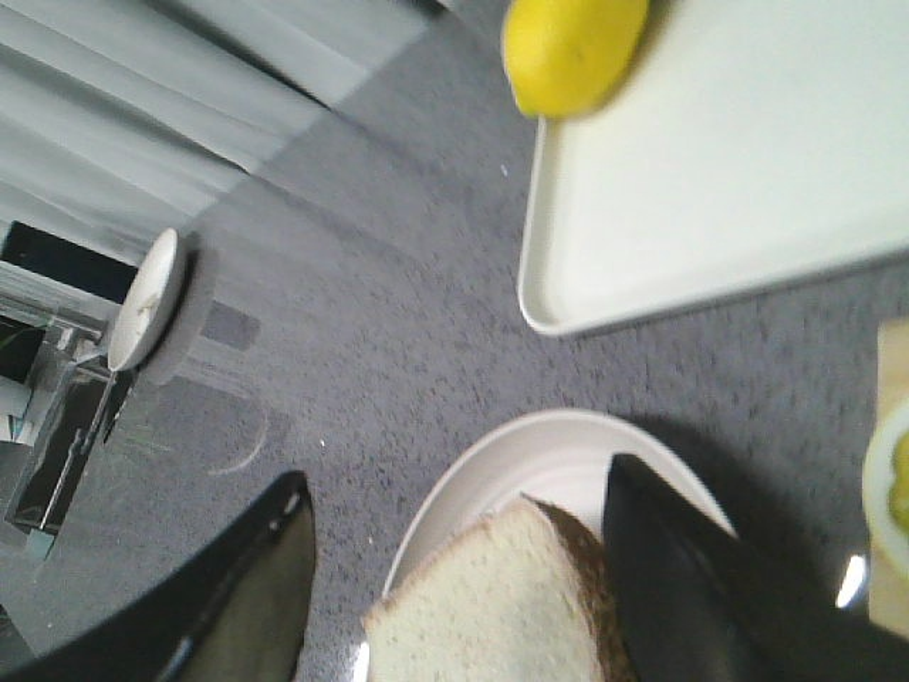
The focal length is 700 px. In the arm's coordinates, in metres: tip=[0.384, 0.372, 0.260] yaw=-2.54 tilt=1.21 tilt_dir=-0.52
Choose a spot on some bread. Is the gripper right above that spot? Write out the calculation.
Bread: at (513, 604)
Where the gripper would land: (872, 640)
Error right in the image ≈ -0.074 m
Error up in the image ≈ 0.016 m
Image right, in the arm's axes = (cos(yaw), sin(yaw)) = (cos(-2.54), sin(-2.54)) = (-0.824, -0.566)
Image up, in the arm's axes = (-sin(yaw), cos(yaw)) = (0.566, -0.824)
Move = error right × image right + error up × image up = -0.074 × (-0.824, -0.566) + 0.016 × (0.566, -0.824) = (0.070, 0.029) m
Target = tip + move = (0.384, 0.372) + (0.070, 0.029) = (0.454, 0.401) m
Distance to move = √(0.070² + 0.029²) = 0.076 m
Lined up (within 0.02 m)? 0.076 ≥ 0.02, so no
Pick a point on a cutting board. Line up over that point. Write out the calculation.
Cutting board: at (888, 590)
Where the gripper would land: (872, 640)
Error right in the image ≈ 0.014 m
Error up in the image ≈ 0.008 m
Image right, in the arm's axes = (cos(yaw), sin(yaw)) = (cos(-2.54), sin(-2.54)) = (-0.824, -0.566)
Image up, in the arm's axes = (-sin(yaw), cos(yaw)) = (0.566, -0.824)
Move = error right × image right + error up × image up = 0.014 × (-0.824, -0.566) + 0.008 × (0.566, -0.824) = (-0.007, -0.015) m
Target = tip + move = (0.384, 0.372) + (-0.007, -0.015) = (0.377, 0.357) m
Distance to move = √((-0.007)² + (-0.015)²) = 0.017 m
Lined up to begin with (within 0.02 m)? 0.017 < 0.02, so yes
